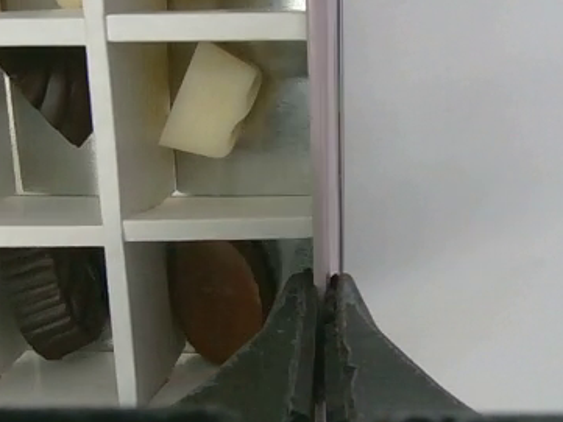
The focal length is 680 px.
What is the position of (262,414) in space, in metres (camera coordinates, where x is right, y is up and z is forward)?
(-0.002, -0.023, 0.075)

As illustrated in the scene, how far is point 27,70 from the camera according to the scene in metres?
0.17

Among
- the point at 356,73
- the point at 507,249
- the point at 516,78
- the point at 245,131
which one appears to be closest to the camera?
the point at 245,131

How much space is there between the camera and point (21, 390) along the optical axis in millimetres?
175

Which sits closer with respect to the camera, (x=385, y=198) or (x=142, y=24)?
(x=142, y=24)

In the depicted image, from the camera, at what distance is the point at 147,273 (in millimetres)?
165

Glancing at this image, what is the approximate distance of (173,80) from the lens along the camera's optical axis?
17.2 centimetres

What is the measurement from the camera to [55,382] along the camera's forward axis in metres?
0.18

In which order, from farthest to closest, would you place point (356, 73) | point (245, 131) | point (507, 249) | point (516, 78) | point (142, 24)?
point (507, 249), point (516, 78), point (356, 73), point (245, 131), point (142, 24)

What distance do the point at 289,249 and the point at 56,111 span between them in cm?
6.7

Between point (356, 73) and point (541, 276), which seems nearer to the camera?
point (356, 73)

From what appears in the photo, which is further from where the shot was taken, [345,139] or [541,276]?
[541,276]

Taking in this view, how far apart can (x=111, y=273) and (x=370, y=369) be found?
8.4cm

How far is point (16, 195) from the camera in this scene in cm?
18.8

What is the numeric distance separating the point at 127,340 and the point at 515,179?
229 mm

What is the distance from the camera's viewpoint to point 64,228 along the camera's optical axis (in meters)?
0.15

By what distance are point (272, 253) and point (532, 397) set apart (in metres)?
0.25

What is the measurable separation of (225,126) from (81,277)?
0.06 metres

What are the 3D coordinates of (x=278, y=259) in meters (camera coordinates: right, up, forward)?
(0.000, -0.012, 0.173)

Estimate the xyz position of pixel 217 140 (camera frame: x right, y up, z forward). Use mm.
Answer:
(-15, 17, 167)

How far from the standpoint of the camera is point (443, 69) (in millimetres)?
296

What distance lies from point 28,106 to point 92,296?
0.05m

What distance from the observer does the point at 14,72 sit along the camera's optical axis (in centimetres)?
16.6
